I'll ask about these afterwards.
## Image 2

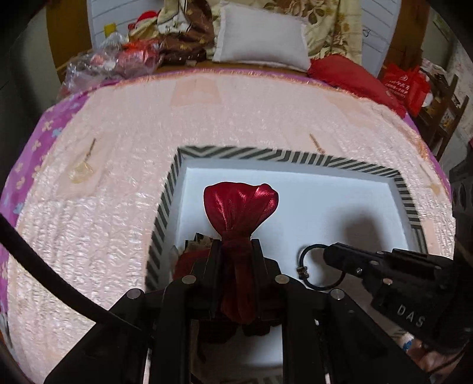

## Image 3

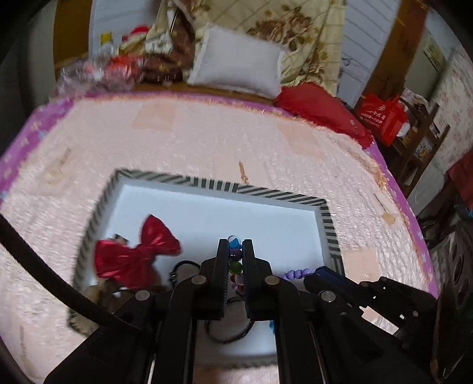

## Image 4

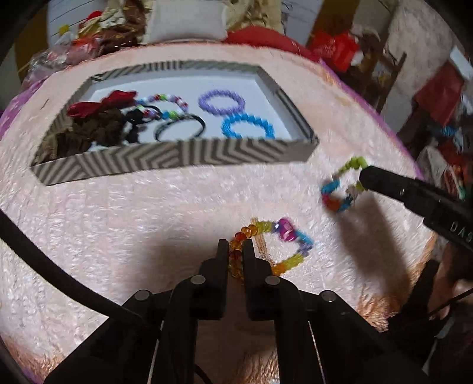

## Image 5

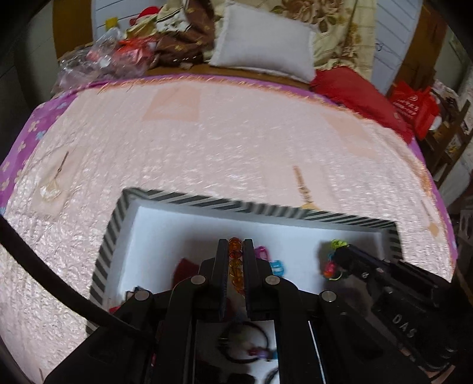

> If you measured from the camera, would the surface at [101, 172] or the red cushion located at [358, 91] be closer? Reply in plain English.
The surface at [101, 172] is in front.
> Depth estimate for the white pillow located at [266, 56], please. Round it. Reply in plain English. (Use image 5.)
Estimated at 50 cm.
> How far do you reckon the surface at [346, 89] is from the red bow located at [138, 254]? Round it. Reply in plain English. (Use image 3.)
They're about 134 cm apart.
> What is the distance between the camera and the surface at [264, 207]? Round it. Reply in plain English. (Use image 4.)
Approximately 16 cm.
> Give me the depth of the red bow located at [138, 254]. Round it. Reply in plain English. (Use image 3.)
The red bow located at [138, 254] sits about 17 cm away.
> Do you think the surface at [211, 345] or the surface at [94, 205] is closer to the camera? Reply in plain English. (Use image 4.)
The surface at [211, 345] is nearer the lens.
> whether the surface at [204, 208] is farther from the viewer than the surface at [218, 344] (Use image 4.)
yes
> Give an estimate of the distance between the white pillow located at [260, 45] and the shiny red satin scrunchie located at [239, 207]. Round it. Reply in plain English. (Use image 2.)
Estimated: 73 cm.
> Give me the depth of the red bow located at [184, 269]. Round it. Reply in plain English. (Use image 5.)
It's 15 cm away.
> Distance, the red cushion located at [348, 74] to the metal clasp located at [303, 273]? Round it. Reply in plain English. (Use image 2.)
Close to 68 cm.
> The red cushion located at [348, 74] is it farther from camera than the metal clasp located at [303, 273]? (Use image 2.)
yes
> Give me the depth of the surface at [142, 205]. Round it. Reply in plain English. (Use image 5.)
I'd estimate 17 cm.
